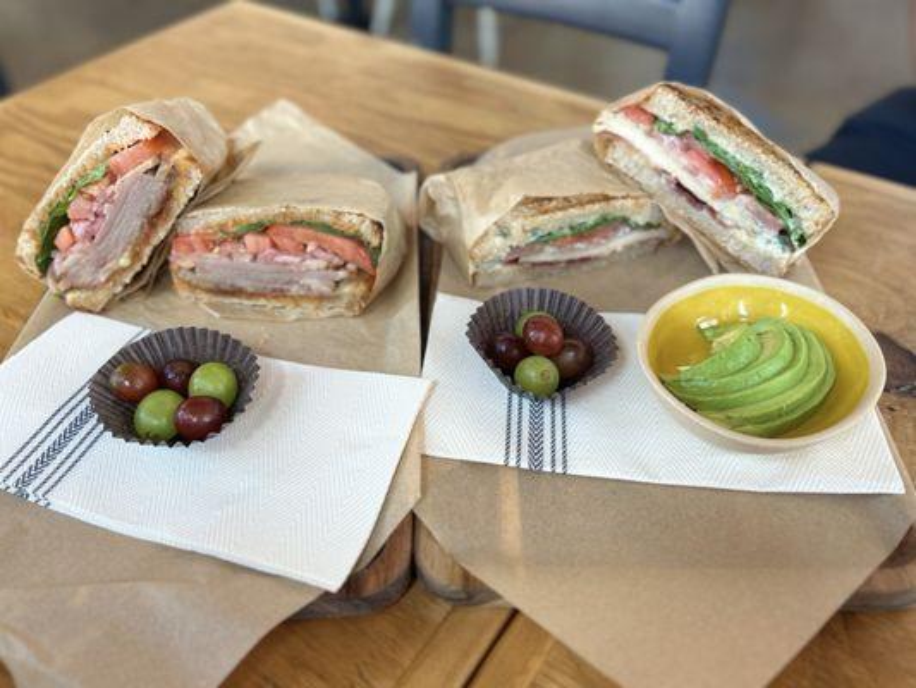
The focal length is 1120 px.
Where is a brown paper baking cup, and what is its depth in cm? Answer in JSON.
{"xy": [162, 355], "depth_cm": 49.0}
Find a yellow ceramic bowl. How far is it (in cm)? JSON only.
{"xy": [757, 303], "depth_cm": 50.5}
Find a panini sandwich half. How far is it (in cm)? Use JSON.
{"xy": [717, 176], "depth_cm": 56.3}
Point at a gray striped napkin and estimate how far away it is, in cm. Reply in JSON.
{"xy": [619, 429], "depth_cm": 47.2}
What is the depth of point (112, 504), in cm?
43.5
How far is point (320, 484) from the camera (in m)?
0.445
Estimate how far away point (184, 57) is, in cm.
72.7
